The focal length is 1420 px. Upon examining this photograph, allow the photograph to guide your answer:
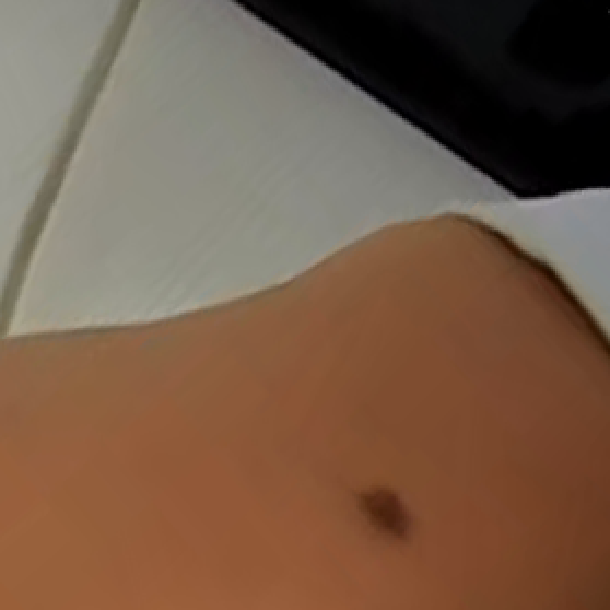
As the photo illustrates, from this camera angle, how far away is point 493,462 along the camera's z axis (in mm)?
118

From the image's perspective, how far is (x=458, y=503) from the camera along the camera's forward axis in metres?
0.115

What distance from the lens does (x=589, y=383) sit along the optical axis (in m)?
0.122

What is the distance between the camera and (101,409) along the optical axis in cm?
12.3

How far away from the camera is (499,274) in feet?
0.444

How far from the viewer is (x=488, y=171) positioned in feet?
1.123

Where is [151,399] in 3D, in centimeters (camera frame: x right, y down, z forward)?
(-1.3, 0.8, 12.4)

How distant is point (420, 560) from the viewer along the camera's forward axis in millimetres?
113

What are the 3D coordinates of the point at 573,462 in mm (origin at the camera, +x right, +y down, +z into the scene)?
(23, 13, 119)

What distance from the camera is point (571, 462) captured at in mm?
119

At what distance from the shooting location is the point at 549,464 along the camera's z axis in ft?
0.389
